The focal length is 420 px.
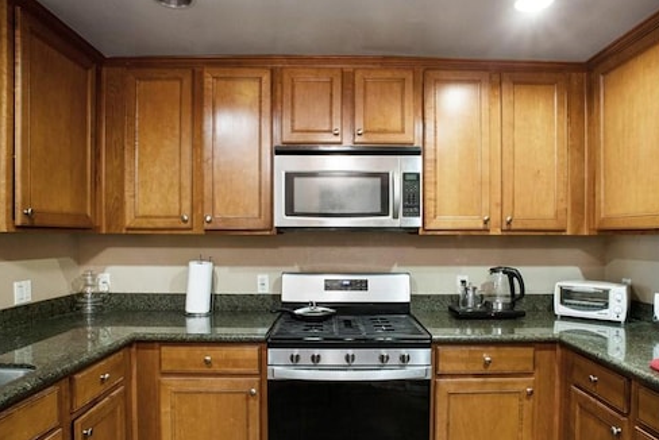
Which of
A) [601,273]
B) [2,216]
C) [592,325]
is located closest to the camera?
[2,216]

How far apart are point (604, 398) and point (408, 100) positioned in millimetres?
1697

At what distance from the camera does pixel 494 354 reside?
6.42ft

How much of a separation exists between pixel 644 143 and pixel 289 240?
1938 millimetres

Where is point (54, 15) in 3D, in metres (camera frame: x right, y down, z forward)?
(-1.23, -0.92, 1.97)

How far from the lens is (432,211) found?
230 cm

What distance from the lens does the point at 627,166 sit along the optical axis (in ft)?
6.51

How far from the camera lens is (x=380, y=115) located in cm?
232

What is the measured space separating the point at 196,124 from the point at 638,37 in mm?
2254

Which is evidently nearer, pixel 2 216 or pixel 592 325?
pixel 2 216

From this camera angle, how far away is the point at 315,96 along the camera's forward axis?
7.65ft

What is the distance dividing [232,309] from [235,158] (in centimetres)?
93

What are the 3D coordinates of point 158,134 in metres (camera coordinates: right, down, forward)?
(-0.94, -0.47, 2.38)

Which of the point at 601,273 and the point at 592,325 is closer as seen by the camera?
the point at 592,325

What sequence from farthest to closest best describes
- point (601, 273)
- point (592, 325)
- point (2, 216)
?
point (601, 273) > point (592, 325) > point (2, 216)

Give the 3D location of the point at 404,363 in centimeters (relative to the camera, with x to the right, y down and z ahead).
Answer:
(36, 68, 193)

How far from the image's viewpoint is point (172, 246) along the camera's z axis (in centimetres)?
266

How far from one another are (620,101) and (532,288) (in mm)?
1177

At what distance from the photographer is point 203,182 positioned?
7.70 feet

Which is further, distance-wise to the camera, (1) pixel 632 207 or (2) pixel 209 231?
(2) pixel 209 231

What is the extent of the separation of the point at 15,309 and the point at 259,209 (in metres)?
1.27

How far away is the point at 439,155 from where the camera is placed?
90.9 inches

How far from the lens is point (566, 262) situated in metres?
2.60
